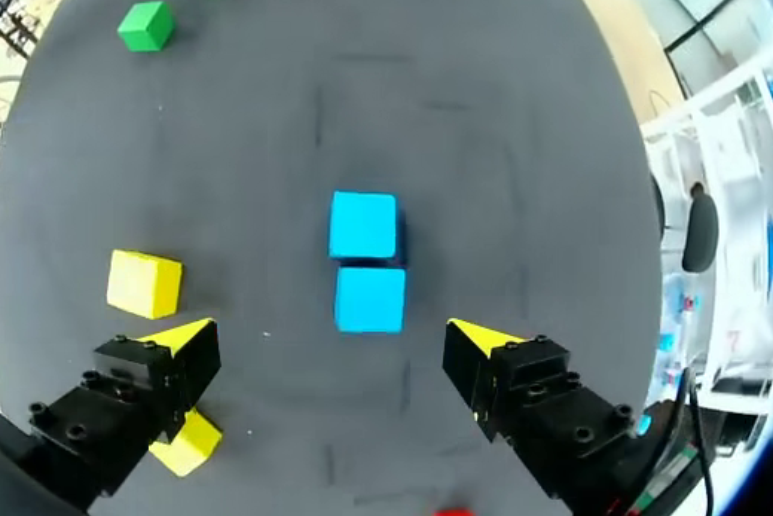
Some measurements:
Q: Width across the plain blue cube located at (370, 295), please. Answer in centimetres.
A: 3.1
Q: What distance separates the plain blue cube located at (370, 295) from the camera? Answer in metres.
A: 0.139
